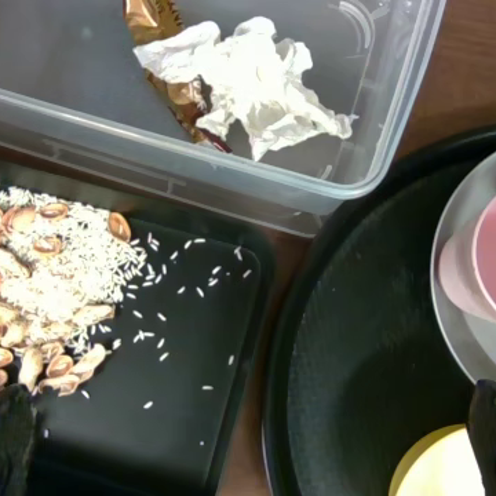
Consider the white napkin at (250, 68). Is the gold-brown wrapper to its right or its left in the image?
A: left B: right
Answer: A
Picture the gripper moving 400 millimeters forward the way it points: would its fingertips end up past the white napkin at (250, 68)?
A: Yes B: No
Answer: A
